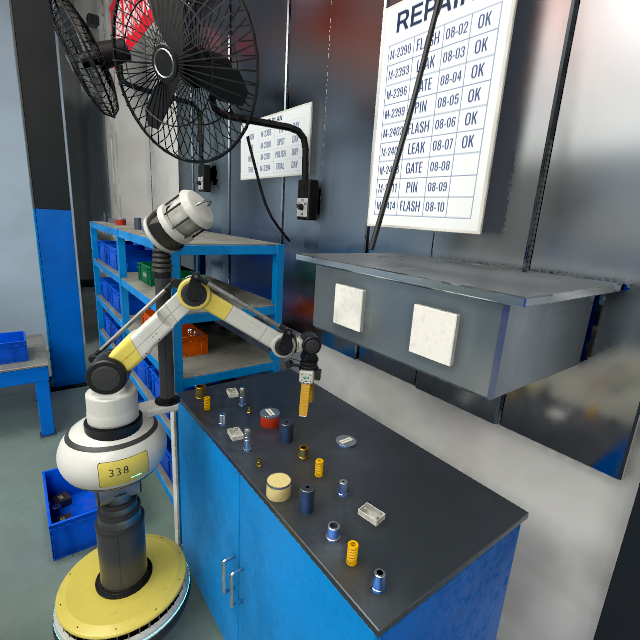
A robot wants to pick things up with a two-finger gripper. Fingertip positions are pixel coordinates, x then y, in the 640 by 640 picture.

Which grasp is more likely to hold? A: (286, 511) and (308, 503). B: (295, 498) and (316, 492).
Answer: B

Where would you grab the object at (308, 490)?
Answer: [[295, 496], [318, 497]]

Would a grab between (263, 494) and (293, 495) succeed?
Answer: Yes

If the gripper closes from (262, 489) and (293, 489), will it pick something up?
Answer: Yes

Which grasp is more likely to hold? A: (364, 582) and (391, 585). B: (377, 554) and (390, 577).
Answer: A

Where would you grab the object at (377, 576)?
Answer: [[366, 582], [390, 588]]

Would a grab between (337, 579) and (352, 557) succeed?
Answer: No

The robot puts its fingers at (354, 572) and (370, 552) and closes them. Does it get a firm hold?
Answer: No

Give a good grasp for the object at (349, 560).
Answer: [[342, 553], [362, 557]]

